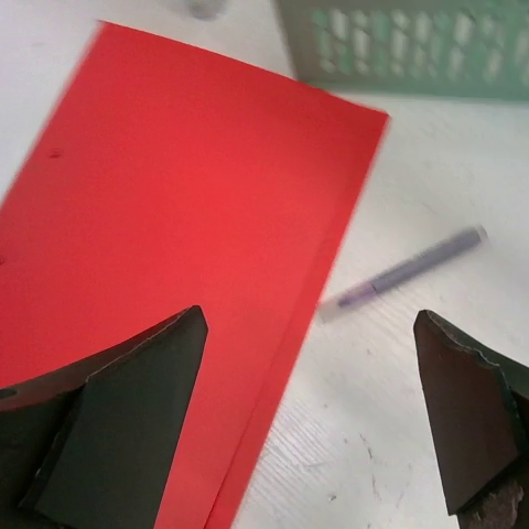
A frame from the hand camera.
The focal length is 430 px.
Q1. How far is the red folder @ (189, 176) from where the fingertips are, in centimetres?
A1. 20.1 cm

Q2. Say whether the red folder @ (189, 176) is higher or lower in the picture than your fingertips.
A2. Higher

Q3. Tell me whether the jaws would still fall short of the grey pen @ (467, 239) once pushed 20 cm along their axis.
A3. No

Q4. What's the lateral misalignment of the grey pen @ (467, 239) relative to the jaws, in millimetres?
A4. Right by 97 mm

